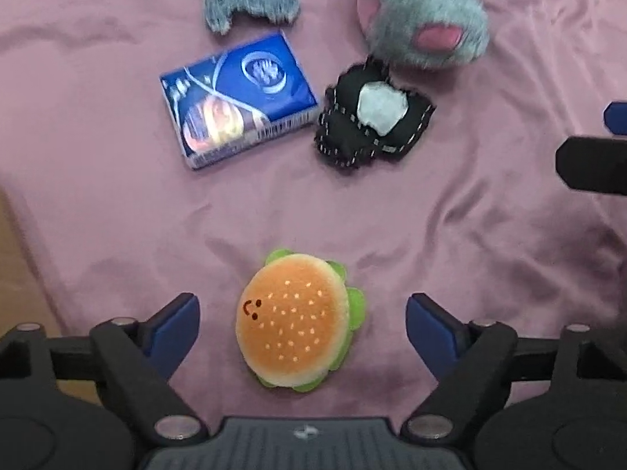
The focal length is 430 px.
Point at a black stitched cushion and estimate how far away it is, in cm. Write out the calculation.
Location: (370, 118)
Opposite edges: (326, 89), (407, 151)
Size in pixels = √((407 − 326)² + (151 − 89)²) = 102 px
True size ≈ 5.4 cm
Distance = focal length × true size ÷ size in pixels = 430 × 5.4 ÷ 102 = 22.8 cm
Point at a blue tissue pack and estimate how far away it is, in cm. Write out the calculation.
Location: (239, 98)
Opposite edges: (173, 125), (303, 74)
Size in pixels = √((303 − 173)² + (125 − 74)²) = 140 px
True size ≈ 7.0 cm
Distance = focal length × true size ÷ size in pixels = 430 × 7.0 ÷ 140 = 21.5 cm
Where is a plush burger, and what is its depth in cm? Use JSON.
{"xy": [294, 321], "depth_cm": 17.3}
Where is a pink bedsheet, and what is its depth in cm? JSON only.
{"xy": [48, 2], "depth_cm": 23.8}
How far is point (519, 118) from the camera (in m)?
0.239
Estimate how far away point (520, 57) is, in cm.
24.2
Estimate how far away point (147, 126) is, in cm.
21.9
